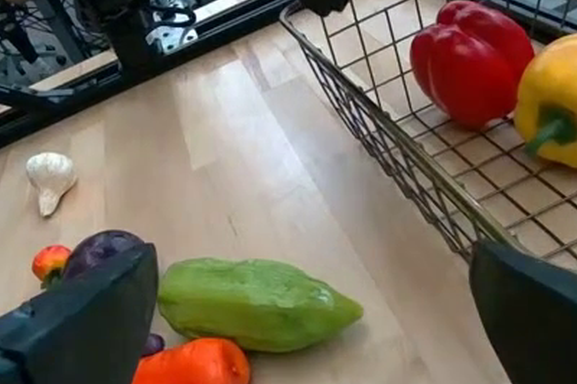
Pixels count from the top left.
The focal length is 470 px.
Would someone who claims the carrot at <188, 374> lies left of the image centre be mistaken?
[1] yes
[2] no
2

Should the photographer's focus distance for the light green squash at <254, 305> be set farther or nearer compared with that for the garlic bulb at <51, 179>?
[1] farther
[2] nearer
2

If a robot sorting these two by position mixed up its rule and ordered them right-to-left instead of left-to-right, which comes first, the garlic bulb at <51, 179> or the red pepper at <472, 57>?
[1] the red pepper
[2] the garlic bulb
1

Does dragging the carrot at <188, 374> leftward take it away from the middle of the image?
[1] no
[2] yes
2

In image coordinates where y increases downward, which object has the bigger y value: the garlic bulb at <51, 179> or the carrot at <188, 374>?
[1] the garlic bulb
[2] the carrot
2

In a Cartesian frame with y pointing up over the image, would subtracting the y of the red pepper at <472, 57> from the y of the garlic bulb at <51, 179> give a positive or negative number?
[1] positive
[2] negative
2

